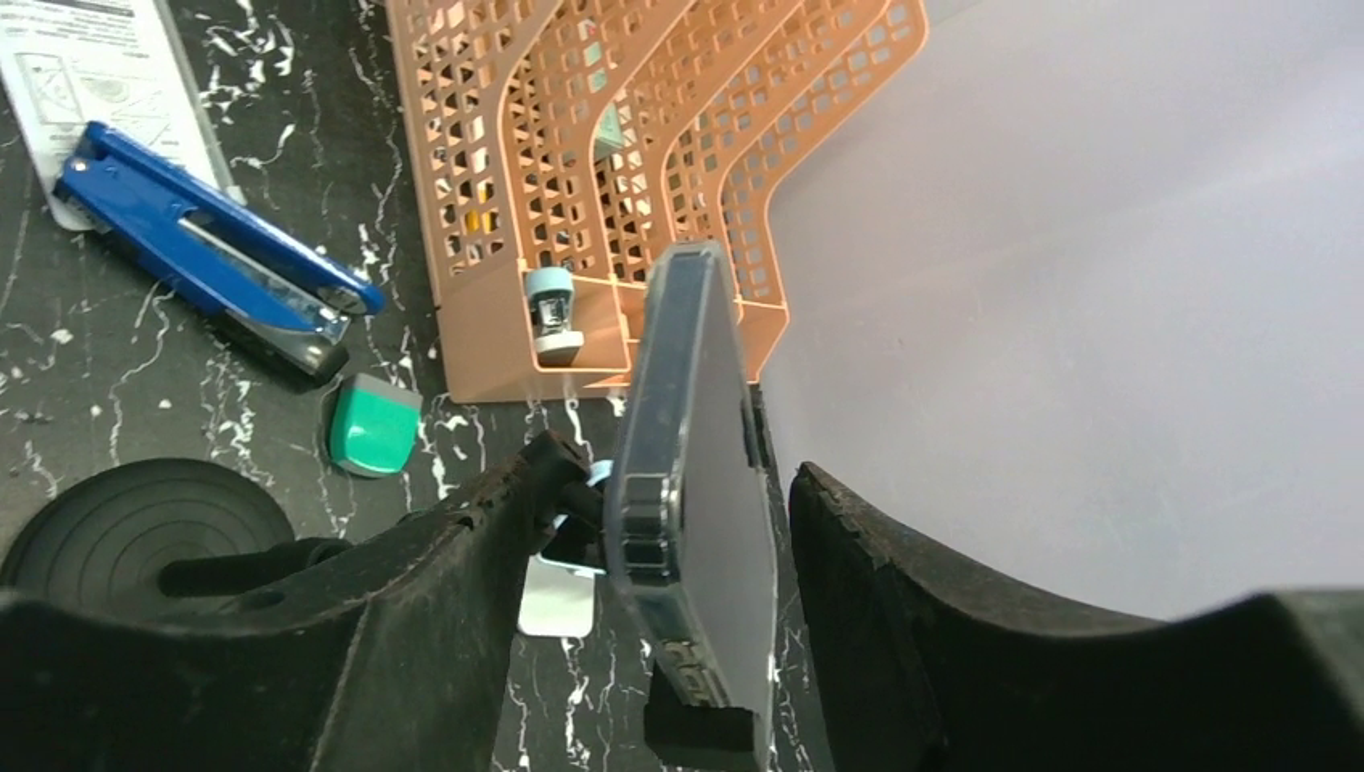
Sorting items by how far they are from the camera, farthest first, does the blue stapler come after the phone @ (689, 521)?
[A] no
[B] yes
[A]
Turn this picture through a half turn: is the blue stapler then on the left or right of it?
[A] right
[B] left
[A]
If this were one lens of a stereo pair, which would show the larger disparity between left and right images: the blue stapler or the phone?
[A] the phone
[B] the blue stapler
[A]
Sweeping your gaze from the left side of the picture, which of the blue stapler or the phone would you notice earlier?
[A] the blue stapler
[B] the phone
[A]
